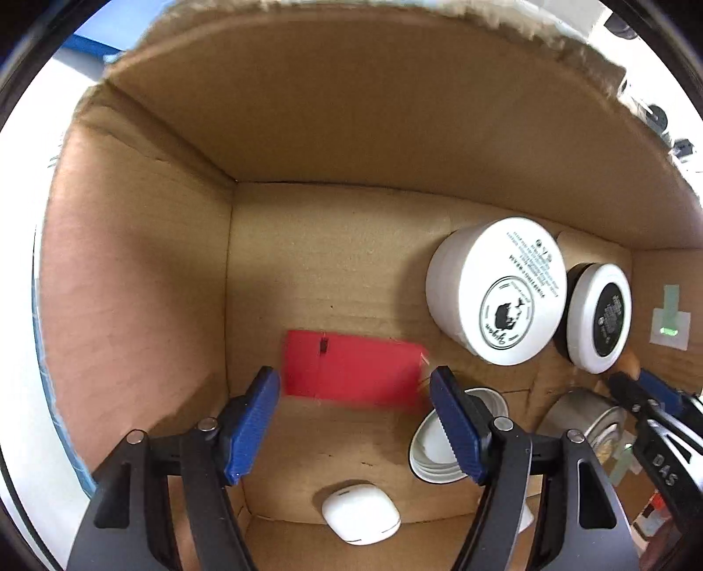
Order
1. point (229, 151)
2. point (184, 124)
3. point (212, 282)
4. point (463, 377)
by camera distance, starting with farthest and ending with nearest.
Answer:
point (463, 377) > point (212, 282) > point (229, 151) > point (184, 124)

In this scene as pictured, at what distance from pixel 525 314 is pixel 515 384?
0.070 metres

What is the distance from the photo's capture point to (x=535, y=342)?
0.095 m

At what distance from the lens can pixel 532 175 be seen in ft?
0.284

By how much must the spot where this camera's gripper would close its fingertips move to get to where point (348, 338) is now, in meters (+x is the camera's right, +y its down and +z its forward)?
(-0.002, -0.016, -0.007)

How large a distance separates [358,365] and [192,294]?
0.081m

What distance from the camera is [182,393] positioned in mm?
88

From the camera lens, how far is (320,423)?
135 millimetres

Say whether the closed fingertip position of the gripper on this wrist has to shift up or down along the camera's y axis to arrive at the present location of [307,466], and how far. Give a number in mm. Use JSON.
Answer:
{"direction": "down", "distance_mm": 67}

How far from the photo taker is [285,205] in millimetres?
123

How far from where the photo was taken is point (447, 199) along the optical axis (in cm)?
12.4

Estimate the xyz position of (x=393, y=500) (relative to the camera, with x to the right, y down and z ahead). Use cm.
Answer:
(2.8, 13.7, 14.2)

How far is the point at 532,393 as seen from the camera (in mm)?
138

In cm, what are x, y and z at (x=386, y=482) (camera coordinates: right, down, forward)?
(2.2, 11.7, 14.0)

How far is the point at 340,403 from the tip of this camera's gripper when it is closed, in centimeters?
2.2

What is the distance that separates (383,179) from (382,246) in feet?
0.104

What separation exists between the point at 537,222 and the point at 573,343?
0.256ft

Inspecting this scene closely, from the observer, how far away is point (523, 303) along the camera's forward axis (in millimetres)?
92

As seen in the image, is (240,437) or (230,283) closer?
(240,437)

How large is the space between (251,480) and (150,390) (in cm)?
11.4

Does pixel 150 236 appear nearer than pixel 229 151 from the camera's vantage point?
Yes

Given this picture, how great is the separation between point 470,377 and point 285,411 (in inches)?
4.09

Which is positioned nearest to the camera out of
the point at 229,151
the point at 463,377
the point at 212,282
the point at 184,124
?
the point at 184,124

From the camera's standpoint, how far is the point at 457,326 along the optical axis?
0.100 m

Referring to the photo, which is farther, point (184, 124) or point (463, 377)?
point (463, 377)

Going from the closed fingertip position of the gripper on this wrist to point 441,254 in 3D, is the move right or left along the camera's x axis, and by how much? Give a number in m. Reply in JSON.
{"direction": "right", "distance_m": 0.040}

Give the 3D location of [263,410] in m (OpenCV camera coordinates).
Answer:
(-0.033, 0.042, 0.090)
